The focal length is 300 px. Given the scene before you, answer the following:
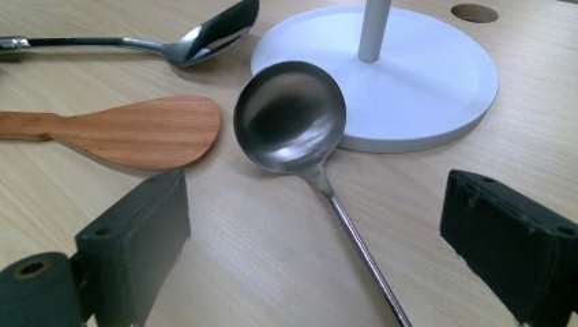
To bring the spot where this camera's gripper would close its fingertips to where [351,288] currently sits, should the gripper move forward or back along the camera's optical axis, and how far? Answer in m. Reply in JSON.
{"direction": "forward", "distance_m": 0.035}

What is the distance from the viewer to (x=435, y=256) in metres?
0.156

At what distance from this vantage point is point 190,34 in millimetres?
265

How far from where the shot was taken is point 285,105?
0.180 m

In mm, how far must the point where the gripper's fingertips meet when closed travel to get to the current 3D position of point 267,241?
67

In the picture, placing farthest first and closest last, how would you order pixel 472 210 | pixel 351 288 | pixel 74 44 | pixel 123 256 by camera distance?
pixel 74 44 > pixel 351 288 > pixel 472 210 > pixel 123 256

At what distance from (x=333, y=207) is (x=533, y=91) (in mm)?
206

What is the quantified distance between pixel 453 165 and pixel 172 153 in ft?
0.612

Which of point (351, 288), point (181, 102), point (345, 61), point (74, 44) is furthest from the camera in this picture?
point (74, 44)

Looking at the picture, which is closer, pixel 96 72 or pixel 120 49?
pixel 96 72

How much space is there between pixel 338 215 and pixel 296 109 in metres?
0.068

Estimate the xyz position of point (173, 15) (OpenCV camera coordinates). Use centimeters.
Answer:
(-13.6, -17.5, 35.0)

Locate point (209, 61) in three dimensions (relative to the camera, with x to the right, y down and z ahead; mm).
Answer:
(-76, -96, 283)

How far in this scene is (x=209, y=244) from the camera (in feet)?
0.538

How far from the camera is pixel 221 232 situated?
0.169 metres

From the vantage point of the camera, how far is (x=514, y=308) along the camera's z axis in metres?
0.071

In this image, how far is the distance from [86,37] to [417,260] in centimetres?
35.6

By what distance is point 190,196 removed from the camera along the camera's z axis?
0.185m

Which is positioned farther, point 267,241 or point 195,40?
point 195,40

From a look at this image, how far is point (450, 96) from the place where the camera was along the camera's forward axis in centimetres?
22.2

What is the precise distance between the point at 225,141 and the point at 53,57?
0.743 feet

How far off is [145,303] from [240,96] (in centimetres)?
12.7

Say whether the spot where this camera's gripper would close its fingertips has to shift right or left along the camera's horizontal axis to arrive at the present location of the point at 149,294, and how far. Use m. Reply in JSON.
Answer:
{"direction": "left", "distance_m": 0.043}

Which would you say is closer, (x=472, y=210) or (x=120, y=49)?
(x=472, y=210)

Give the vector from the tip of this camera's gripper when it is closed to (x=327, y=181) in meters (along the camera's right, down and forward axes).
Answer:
(0.016, 0.006, 0.075)

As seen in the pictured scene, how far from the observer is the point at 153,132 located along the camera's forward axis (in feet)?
0.691

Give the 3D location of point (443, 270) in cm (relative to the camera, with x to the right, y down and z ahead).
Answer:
(8.0, 5.6, 15.2)
